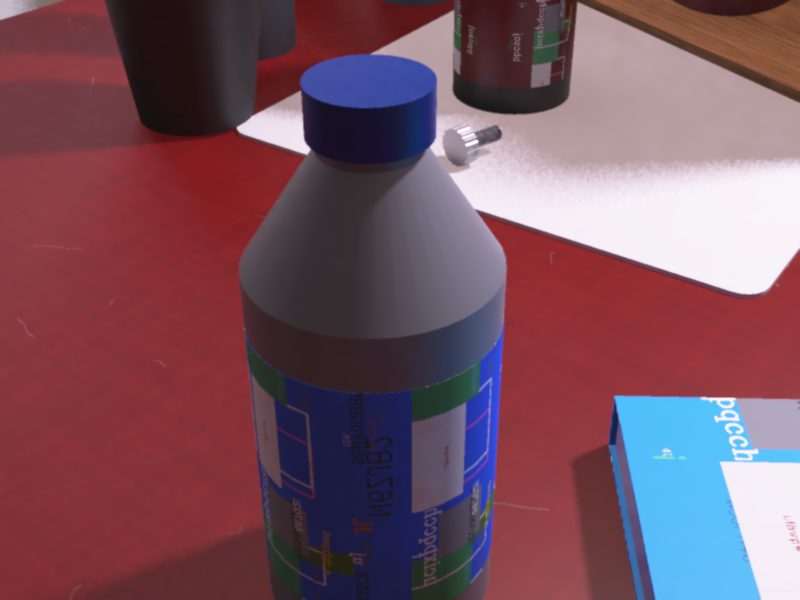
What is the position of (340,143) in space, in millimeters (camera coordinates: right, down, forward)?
(-13, -33, 236)

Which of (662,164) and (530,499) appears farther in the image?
(662,164)

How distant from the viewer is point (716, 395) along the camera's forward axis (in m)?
0.394

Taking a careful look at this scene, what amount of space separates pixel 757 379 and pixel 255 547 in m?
0.192

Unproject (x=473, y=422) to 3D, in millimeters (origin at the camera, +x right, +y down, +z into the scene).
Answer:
(18, 30, 269)

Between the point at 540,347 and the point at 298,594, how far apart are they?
157mm

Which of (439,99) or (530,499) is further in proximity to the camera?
(439,99)

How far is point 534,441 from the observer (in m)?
0.374

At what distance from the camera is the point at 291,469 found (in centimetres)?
27.3

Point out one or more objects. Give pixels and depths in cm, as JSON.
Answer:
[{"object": "bottle", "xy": [374, 350], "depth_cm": 24.3}]

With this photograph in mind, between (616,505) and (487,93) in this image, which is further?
(487,93)

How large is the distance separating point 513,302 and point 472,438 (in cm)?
17.8

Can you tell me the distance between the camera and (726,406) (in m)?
0.356

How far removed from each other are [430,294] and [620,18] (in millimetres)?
511

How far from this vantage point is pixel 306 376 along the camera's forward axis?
0.252 meters

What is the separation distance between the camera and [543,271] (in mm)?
463

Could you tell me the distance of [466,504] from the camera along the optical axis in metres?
0.283

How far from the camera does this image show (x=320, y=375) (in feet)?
0.820
